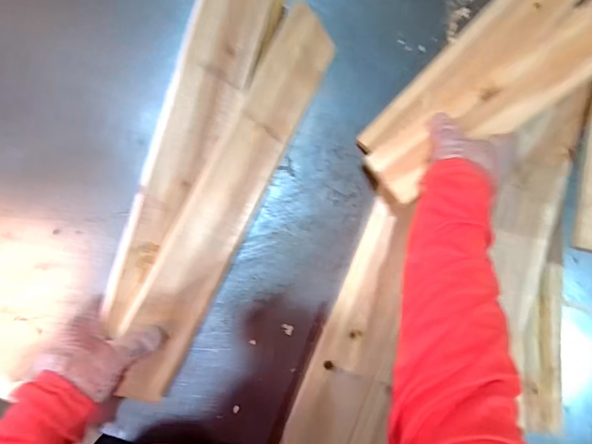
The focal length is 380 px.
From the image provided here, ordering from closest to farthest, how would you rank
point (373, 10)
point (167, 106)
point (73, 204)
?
point (167, 106) < point (73, 204) < point (373, 10)

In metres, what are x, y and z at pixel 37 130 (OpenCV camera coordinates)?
(-0.322, -0.113, 0.462)

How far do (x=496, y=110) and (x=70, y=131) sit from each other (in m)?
0.524

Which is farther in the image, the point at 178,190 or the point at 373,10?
the point at 373,10

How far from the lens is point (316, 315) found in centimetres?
50.6

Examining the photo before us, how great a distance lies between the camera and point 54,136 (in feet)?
1.533

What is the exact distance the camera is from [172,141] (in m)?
0.392

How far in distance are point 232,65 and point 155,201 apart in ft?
0.564

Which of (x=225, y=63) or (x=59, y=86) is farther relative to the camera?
(x=59, y=86)

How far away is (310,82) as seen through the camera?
48.5cm

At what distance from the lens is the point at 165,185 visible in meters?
0.398

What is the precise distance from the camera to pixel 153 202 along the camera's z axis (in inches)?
15.48

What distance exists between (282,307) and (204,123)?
0.251 metres

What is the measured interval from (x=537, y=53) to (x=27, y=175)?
0.634 meters

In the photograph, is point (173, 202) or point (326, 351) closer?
point (173, 202)

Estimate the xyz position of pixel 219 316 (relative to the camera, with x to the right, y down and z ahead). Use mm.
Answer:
(-97, 120, 485)

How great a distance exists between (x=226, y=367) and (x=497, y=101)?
0.466m

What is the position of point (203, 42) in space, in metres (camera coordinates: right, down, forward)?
(-0.096, -0.187, 0.391)

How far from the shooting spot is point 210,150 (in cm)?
42.2

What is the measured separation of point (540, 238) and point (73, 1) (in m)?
0.674

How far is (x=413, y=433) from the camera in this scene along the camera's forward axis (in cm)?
27.4

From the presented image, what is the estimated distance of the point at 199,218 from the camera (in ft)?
1.365

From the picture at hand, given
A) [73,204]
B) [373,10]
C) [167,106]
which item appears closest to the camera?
[167,106]
